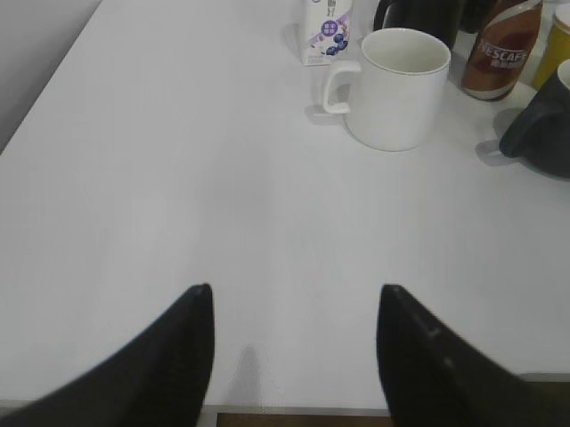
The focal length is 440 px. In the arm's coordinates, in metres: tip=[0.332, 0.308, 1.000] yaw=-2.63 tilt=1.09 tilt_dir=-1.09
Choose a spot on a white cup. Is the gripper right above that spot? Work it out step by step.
White cup: pixel (404, 115)
Spot straight below the gripper: below the picture
Gap right in the picture ~ 0.114 m
Gap up in the picture ~ 0.271 m
Picture right, in the arm's axes = (cos(yaw), sin(yaw)) = (cos(-2.63), sin(-2.63)) = (-0.872, -0.490)
Picture up, in the arm's axes = (-sin(yaw), cos(yaw)) = (0.490, -0.872)
Move = gap right * picture right + gap up * picture up = 0.114 * (-0.872, -0.490) + 0.271 * (0.490, -0.872) = (0.033, -0.292) m
Target = tip + move = (0.332, 0.308) + (0.033, -0.292) = (0.365, 0.016) m
Length of the move = sqrt(0.033**2 + (-0.292)**2) = 0.294 m
Lined up (within 0.02 m)? 0.294 >= 0.02, so no
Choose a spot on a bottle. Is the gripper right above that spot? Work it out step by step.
Bottle: pixel (505, 42)
Spot straight below the gripper: below the picture
Gap right in the picture ~ 0.225 m
Gap up in the picture ~ 0.360 m
Picture right, in the arm's axes = (cos(yaw), sin(yaw)) = (cos(-2.63), sin(-2.63)) = (-0.872, -0.490)
Picture up, in the arm's axes = (-sin(yaw), cos(yaw)) = (0.490, -0.872)
Move = gap right * picture right + gap up * picture up = 0.225 * (-0.872, -0.490) + 0.360 * (0.490, -0.872) = (-0.020, -0.424) m
Target = tip + move = (0.332, 0.308) + (-0.020, -0.424) = (0.312, -0.116) m
Length of the move = sqrt((-0.020)**2 + (-0.424)**2) = 0.424 m
Lined up (within 0.02 m)? 0.424 >= 0.02, so no
